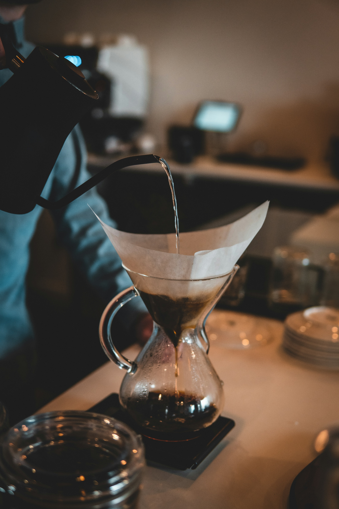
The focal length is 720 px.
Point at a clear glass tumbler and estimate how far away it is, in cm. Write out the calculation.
Location: (293, 280)
Endpoints: (292, 246), (293, 311)
Size in pixels = √((293 - 292)² + (311 - 246)²) = 65 px
Actual size ≈ 12.5 cm
Distance from the camera = focal length · actual size / size in pixels = 720 · 12.5 / 65 = 138.5 cm
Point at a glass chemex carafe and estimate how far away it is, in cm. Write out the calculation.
Location: (170, 355)
Endpoints: (166, 437), (170, 280)
Size in pixels = √((170 - 166)² + (437 - 280)²) = 157 px
Actual size ≈ 19.0 cm
Distance from the camera = focal length · actual size / size in pixels = 720 · 19.0 / 157 = 87.1 cm
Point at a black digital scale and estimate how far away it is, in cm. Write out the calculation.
Location: (169, 442)
Endpoints: (88, 410), (211, 450)
Size in pixels = √((211 - 88)² + (450 - 410)²) = 129 px
Actual size ≈ 15.5 cm
Distance from the camera = focal length · actual size / size in pixels = 720 · 15.5 / 129 = 86.5 cm
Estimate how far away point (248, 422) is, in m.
0.945
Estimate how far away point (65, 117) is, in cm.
82.4
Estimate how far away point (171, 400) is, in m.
0.856
